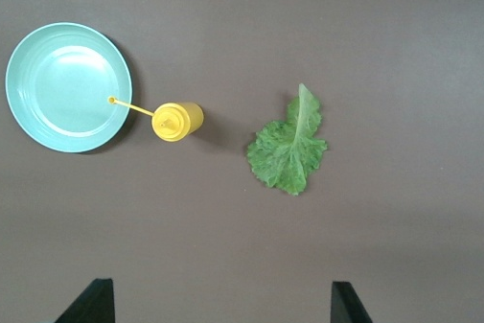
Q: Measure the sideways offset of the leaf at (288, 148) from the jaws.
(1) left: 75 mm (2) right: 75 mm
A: (2)
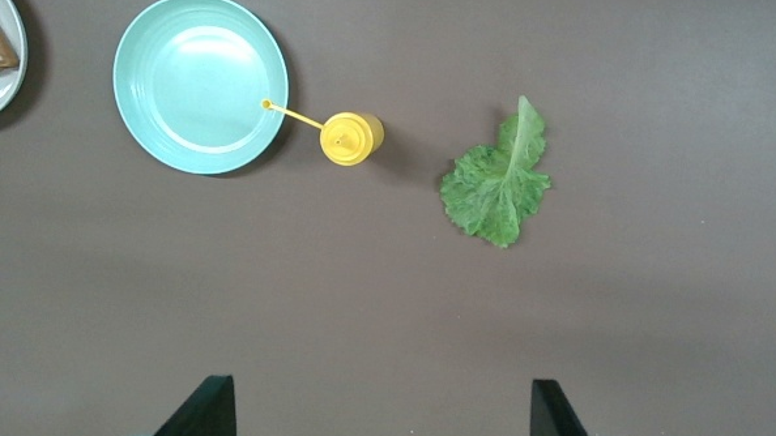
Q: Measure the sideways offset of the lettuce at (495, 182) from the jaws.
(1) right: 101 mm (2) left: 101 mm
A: (1)
